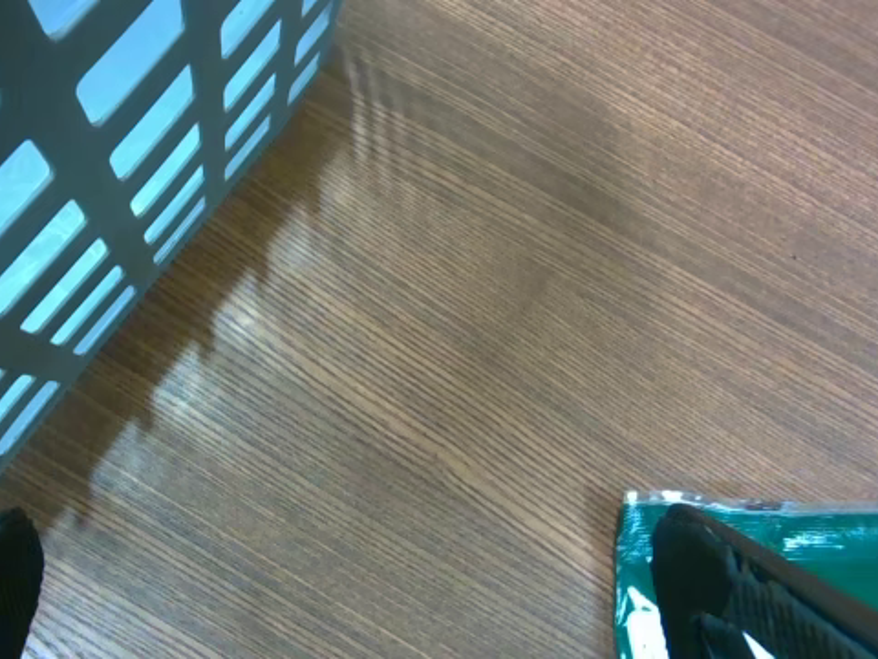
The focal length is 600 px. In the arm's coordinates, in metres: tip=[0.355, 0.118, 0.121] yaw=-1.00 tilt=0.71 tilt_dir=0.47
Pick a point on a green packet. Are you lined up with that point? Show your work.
Green packet: pixel (858, 542)
Going straight down, the gripper lands at: (317, 508)
Error right in the picture ≈ 0.218 m
Error up in the picture ≈ -0.013 m
Picture right, in the arm's axes = (cos(yaw), sin(yaw)) = (cos(-1.00), sin(-1.00)) = (0.540, -0.841)
Picture up, in the arm's axes = (-sin(yaw), cos(yaw)) = (0.841, 0.540)
Move = error right × picture right + error up × picture up = 0.218 × (0.540, -0.841) + (-0.013) × (0.841, 0.540) = (0.107, -0.190) m
Goal = tip + move = (0.355, 0.118) + (0.107, -0.190) = (0.462, -0.072) m
Distance to move = √(0.107² + (-0.190)²) = 0.218 m
Lined up (within 0.02 m)? 0.218 ≥ 0.02, so no
